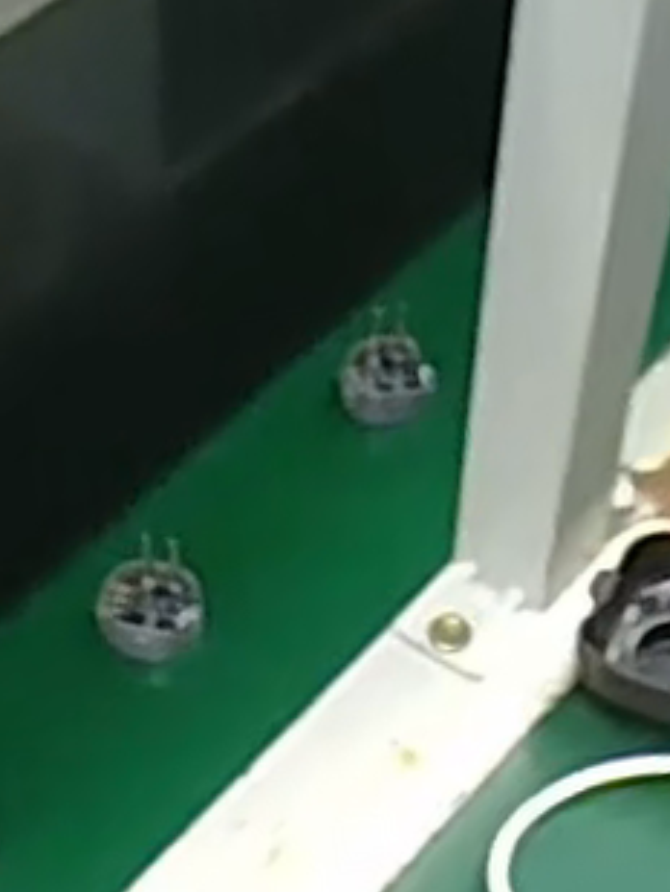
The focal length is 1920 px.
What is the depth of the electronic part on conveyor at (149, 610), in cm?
54.3
